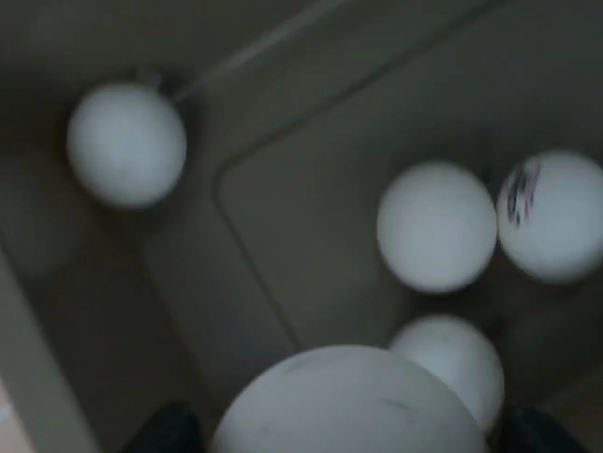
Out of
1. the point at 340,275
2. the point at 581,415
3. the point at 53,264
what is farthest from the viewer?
the point at 340,275

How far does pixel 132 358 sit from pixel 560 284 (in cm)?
14.7

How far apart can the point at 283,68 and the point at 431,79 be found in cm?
5.5

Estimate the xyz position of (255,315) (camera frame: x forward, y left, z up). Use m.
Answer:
(0.295, 0.016, -0.031)

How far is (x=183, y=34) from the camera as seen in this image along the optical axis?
11.76 inches

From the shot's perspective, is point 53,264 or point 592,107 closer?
point 53,264

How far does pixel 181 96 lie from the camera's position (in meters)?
0.32

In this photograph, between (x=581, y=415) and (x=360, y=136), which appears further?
(x=360, y=136)

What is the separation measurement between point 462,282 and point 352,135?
0.07 metres

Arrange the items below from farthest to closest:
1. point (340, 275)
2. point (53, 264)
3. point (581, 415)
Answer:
point (340, 275) → point (581, 415) → point (53, 264)

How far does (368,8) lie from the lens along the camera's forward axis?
0.32 meters

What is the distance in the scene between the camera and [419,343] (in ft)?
0.84

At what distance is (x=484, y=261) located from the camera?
10.56 inches

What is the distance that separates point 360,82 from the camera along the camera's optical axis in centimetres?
31.5

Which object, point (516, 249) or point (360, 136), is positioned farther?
point (360, 136)

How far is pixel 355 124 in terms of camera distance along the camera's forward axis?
311 millimetres

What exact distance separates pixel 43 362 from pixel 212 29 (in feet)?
0.48

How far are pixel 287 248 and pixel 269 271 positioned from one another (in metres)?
0.01

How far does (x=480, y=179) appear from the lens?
0.30m

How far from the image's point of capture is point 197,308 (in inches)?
11.70

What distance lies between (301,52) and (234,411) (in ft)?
0.78

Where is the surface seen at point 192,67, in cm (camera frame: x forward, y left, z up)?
(31.4, 4.0, 5.8)

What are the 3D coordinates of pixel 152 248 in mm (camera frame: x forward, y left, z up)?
(304, 53, -8)
